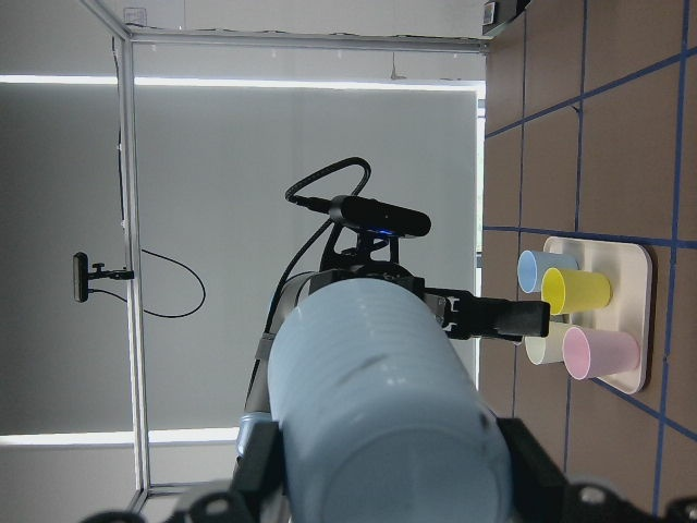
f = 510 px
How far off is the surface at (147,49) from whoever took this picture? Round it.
Approx. 134 centimeters
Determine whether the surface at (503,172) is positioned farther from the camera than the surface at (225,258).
No
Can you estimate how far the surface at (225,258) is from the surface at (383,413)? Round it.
Approx. 229 centimeters
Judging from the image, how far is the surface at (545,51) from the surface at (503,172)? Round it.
Approx. 30 centimeters
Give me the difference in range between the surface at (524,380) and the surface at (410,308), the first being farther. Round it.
Approx. 95 centimeters
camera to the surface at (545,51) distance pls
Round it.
Approx. 102 centimeters
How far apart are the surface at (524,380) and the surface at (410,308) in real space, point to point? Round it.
Approx. 105 centimeters
